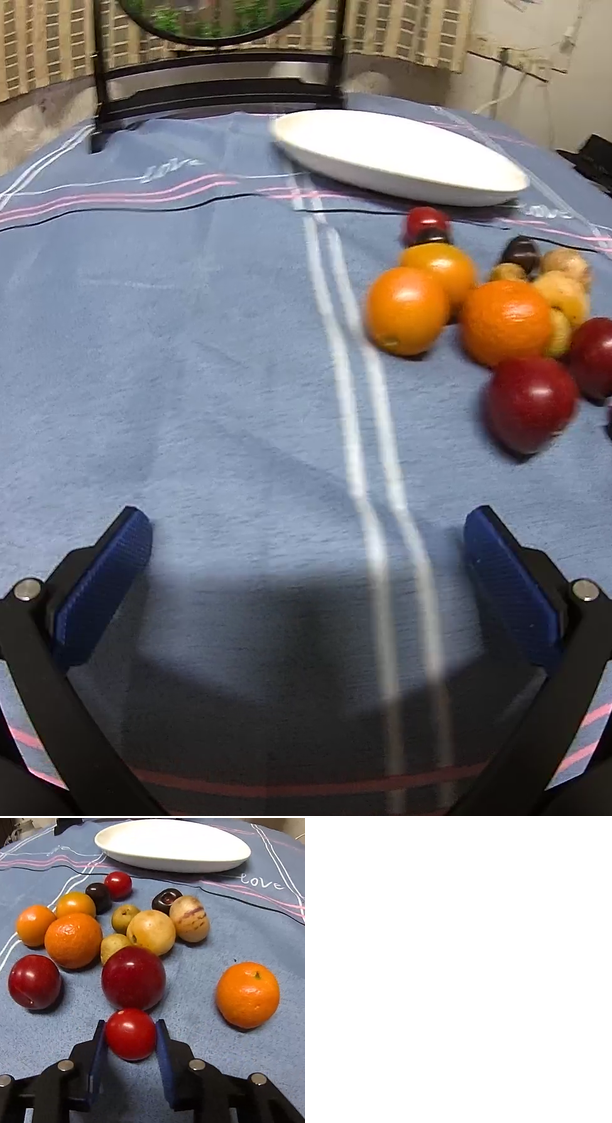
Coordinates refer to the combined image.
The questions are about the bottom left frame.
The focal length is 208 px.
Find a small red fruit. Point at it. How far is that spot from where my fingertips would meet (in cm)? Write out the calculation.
Where the fingertips would meet: at (133, 1030), depth ~ 12.9 cm
Small red fruit: at (130, 1034), depth ~ 10.5 cm
Ahead = object depth - fingertip depth = 10.5 - 12.9 = -2.4 cm
Right of the fingertips ~ -0.1 cm
Down from the fingertips ~ -0.5 cm
Straight-line distance = sqrt(ahead**2 + right**2 + down**2) = sqrt((-2.4)**2 + (-0.1)**2 + (-0.5)**2) = 2.5 cm
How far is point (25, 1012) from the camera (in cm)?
14.2
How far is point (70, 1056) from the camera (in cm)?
8.6
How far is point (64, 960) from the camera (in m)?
0.15
